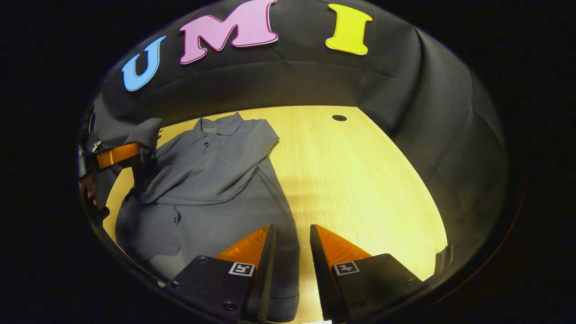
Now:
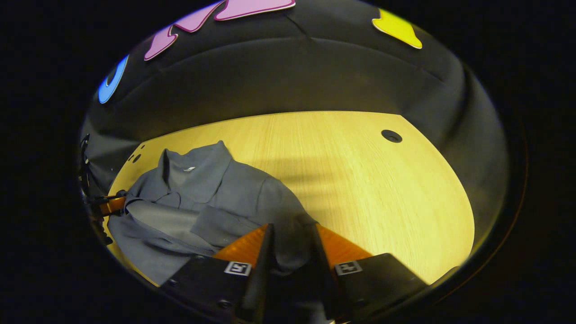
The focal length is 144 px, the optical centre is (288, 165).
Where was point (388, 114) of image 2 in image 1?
[345, 106]
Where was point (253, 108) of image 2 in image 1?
[252, 104]
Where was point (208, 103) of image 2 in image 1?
[223, 99]
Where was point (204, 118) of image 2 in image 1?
[219, 109]
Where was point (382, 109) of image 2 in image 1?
[339, 103]
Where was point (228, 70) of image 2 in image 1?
[239, 80]
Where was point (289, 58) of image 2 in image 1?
[274, 74]
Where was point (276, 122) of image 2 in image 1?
[266, 112]
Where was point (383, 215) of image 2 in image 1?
[315, 148]
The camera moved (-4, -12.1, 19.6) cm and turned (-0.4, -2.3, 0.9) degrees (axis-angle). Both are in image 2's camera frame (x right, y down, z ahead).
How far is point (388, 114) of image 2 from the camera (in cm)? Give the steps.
In image 1: (345, 106)
Lens distortion: too large to triangulate
Depth ≈ 32.4 cm
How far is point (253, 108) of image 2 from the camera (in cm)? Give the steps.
In image 1: (252, 104)
Lens distortion: too large to triangulate
Depth ≈ 33.7 cm
